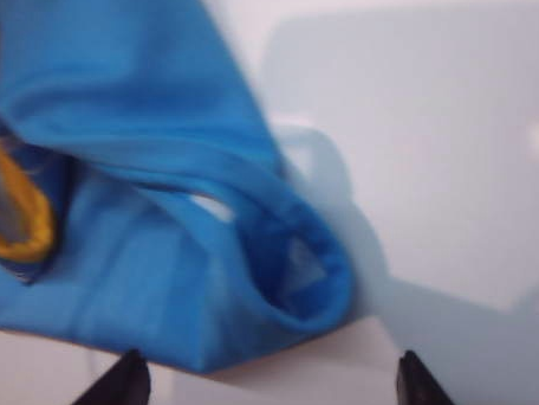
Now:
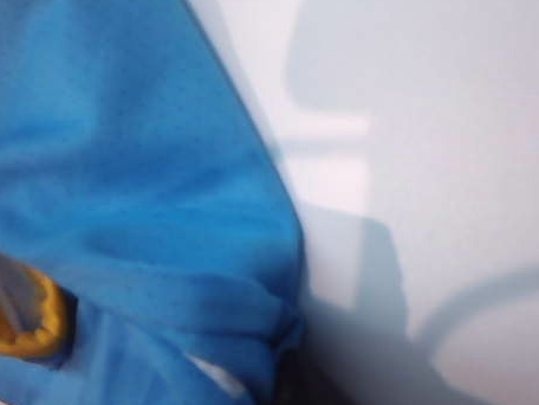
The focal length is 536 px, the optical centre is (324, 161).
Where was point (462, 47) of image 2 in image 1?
[403, 24]
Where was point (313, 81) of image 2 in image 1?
[298, 44]
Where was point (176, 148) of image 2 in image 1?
[189, 89]
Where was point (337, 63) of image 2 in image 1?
[317, 32]
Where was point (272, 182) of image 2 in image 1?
[262, 117]
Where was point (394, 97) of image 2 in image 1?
[357, 56]
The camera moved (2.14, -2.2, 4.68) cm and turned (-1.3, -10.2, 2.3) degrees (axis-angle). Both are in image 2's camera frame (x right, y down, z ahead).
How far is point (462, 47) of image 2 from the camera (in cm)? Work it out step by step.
Same point in image 1: (403, 24)
Lens distortion: small
With the camera's turn undone = (403, 24) rotated by (1.3, 10.2, -2.3) degrees = (499, 0)
Parallax in y = 0 - 47 = -47 px
Pixels from centre = 0 - 161 = -161 px
Depth = (focal length · move down - pixels from centre · move ahead) / parallax = (536 · (-2.2) - (-161) · 4.68) / (-47) = (-1179.2 - (-753.48)) / (-47) = -425.72 / (-47) = 9.1 cm
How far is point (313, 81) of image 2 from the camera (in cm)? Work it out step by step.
Same point in image 1: (298, 44)
Lens distortion: small
With the camera's turn undone = (298, 44) rotated by (1.3, 10.2, -2.3) degrees = (389, 30)
Parallax in x = 389 - 313 = 76 px
Pixels from centre = 389 - 324 = 65 px
Depth = (focal length · move right - pixels from centre · move ahead) / parallax = (536 · 2.14 - 65 · 4.68) / 76 = (1147.04 - 304.2) / 76 = 842.84 / 76 = 11.1 cm
